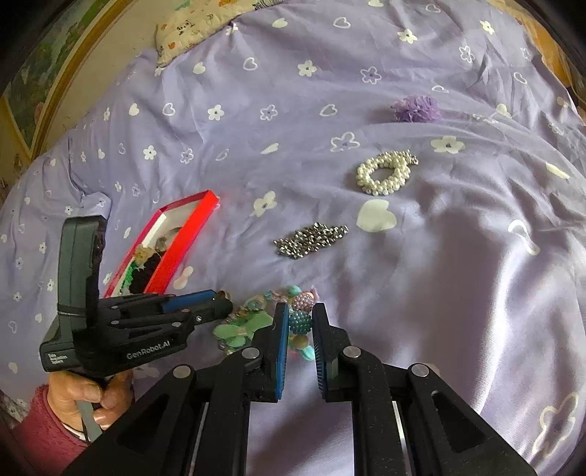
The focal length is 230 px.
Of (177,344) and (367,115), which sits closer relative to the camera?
(177,344)

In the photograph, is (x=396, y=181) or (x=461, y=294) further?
(x=396, y=181)

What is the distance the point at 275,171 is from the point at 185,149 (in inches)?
14.20

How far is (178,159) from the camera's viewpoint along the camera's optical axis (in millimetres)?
511

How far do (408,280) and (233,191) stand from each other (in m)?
0.306

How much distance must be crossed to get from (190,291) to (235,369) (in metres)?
0.208

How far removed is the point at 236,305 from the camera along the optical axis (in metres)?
0.199

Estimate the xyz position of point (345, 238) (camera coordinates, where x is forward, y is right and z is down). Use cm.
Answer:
(19.5, 4.2, -1.1)

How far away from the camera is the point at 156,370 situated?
180 mm

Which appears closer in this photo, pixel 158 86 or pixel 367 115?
pixel 367 115

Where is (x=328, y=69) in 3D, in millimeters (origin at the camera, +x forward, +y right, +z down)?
(369, 67, -395)

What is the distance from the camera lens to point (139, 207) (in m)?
0.550

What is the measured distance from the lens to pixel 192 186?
463 mm

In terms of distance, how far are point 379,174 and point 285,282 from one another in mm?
148

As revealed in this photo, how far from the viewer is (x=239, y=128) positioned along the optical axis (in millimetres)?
465

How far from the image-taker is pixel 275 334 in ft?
0.295

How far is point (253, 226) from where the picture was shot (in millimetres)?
265

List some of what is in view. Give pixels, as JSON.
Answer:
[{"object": "colourful bead necklace", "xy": [301, 320]}]
